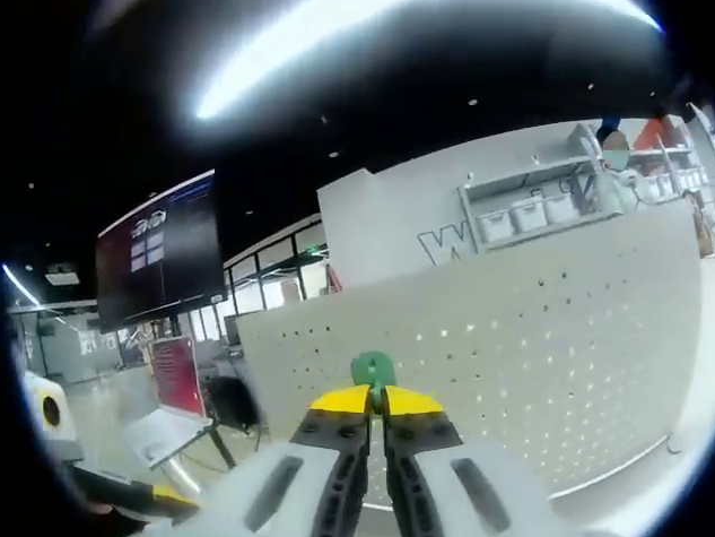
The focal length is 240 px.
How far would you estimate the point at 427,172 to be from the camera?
2.602 m

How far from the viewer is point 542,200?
1.503m

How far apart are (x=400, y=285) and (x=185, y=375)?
0.660 metres

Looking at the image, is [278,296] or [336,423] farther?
[278,296]

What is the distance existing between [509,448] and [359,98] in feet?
7.489

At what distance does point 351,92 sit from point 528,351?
2.130 metres

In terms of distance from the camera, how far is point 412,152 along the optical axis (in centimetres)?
262.6

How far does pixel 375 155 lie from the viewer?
103.88 inches

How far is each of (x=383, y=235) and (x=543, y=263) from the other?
2.630m

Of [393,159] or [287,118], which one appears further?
[393,159]

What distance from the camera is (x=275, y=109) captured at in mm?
1642

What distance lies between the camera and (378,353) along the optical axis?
138 millimetres

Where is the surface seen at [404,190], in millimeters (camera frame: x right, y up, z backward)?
(561, 942, -2739)

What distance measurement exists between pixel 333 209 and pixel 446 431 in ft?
10.097

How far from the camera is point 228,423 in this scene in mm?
1927

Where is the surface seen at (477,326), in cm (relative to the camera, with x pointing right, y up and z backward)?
(10.9, -5.3, -19.6)

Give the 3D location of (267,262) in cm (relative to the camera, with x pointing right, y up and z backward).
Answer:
(-183.5, 12.1, -462.2)

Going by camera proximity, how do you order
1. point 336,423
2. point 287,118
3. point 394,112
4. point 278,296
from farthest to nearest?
point 278,296
point 394,112
point 287,118
point 336,423

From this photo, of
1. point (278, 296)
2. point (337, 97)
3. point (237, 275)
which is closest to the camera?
point (337, 97)

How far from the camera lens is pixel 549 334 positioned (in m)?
0.162

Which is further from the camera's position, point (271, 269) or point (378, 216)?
point (271, 269)

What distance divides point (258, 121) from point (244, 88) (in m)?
0.424

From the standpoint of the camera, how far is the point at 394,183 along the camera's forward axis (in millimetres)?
2795
